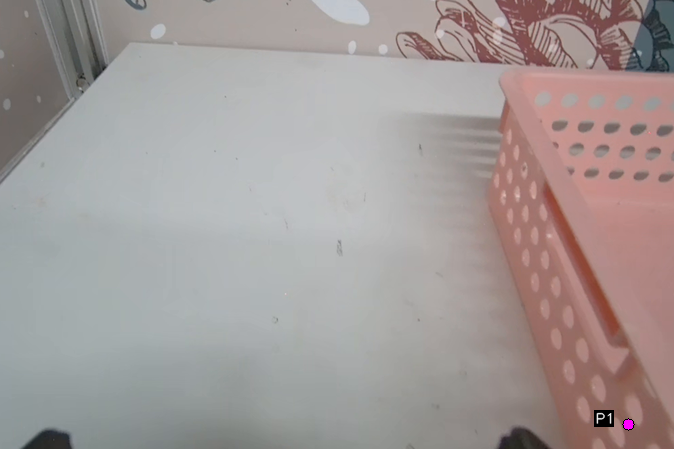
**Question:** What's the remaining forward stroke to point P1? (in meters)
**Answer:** 0.039m.

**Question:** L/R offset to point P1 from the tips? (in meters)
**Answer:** Right: 0.113m.

